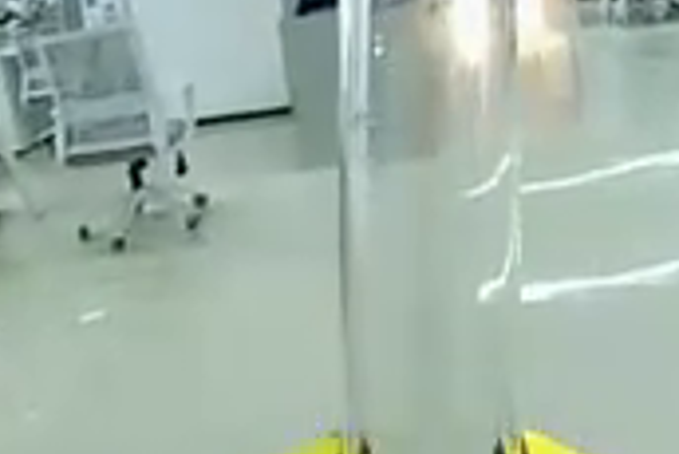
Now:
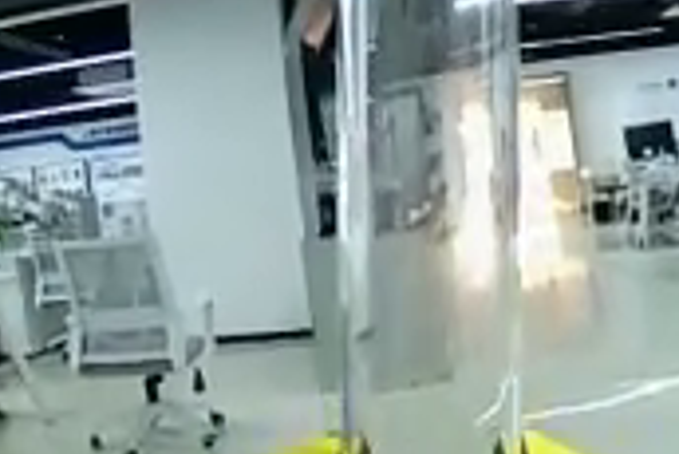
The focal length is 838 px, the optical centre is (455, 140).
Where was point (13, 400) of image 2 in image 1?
[4, 199]
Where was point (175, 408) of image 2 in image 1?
[159, 192]
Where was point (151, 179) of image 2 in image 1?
out of view
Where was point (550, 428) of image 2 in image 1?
[521, 201]
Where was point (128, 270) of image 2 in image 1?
[111, 58]
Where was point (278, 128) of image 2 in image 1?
out of view
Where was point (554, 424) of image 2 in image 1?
[525, 197]
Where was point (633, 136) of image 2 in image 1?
out of view
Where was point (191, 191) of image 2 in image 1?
out of view
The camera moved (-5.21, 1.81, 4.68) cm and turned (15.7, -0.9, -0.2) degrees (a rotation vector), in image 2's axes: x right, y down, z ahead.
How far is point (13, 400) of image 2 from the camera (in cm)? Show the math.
In image 1: (4, 199)
Lens distortion: too large to triangulate
Depth by eye ~ 365.1 cm
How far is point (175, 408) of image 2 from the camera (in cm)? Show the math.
In image 1: (159, 192)
Lens distortion: too large to triangulate
Depth by eye ~ 318.7 cm
